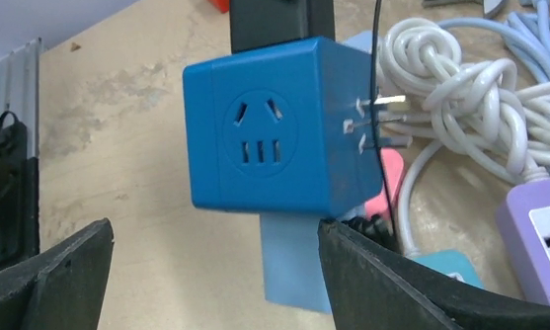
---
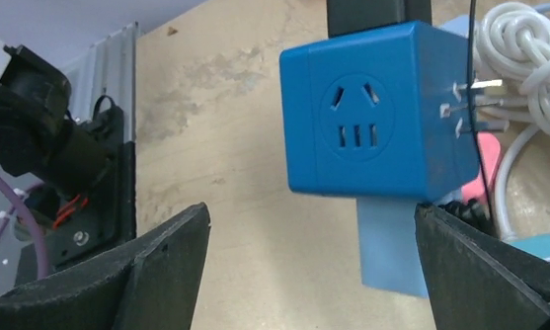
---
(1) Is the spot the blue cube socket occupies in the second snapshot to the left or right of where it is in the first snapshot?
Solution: right
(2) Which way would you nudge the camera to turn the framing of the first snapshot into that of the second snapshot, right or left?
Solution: left
